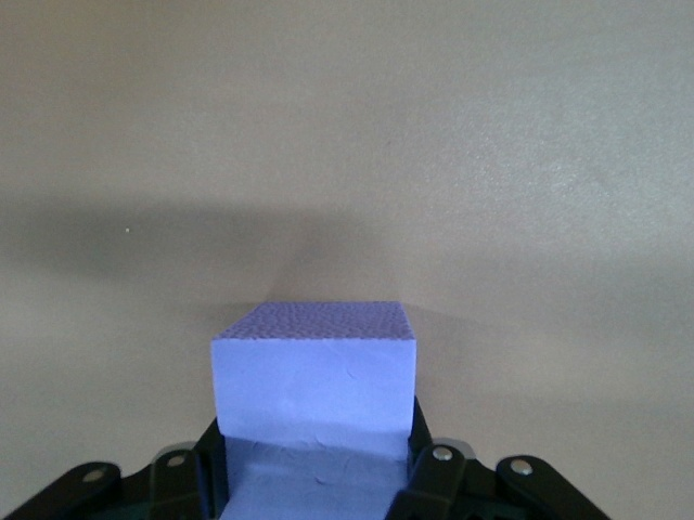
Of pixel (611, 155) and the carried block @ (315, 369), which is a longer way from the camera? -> Pixel (611, 155)
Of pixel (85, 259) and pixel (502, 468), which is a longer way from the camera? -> Pixel (85, 259)
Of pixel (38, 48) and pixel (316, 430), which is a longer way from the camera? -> Pixel (38, 48)
